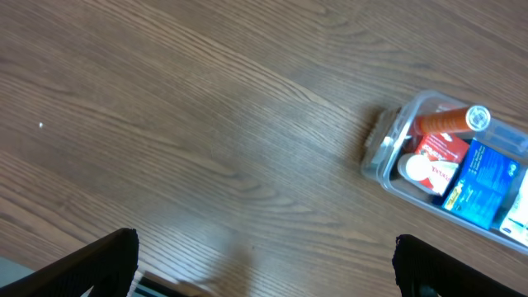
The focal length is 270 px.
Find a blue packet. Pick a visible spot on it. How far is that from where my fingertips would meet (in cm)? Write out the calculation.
Where the fingertips would meet: at (262, 244), depth ≈ 9.5 cm
Blue packet: at (490, 170), depth ≈ 39.1 cm
Forward = object depth − fingertip depth = 39.1 − 9.5 = 29.6 cm
Right of the fingertips ≈ 33.3 cm
Down from the fingertips ≈ -0.3 cm
Total distance = √(forward² + right² + down²) = √(29.6² + 33.3² + (-0.3)²) = 44.6 cm
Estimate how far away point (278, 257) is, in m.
0.416
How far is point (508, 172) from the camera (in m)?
0.393
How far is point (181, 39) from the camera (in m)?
0.397
